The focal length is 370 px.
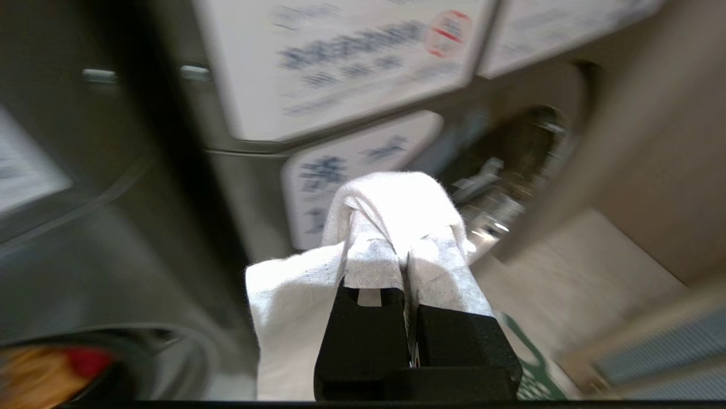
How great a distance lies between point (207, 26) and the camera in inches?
6.60

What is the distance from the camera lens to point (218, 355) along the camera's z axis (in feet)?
1.674

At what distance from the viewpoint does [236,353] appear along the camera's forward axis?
54.5 cm
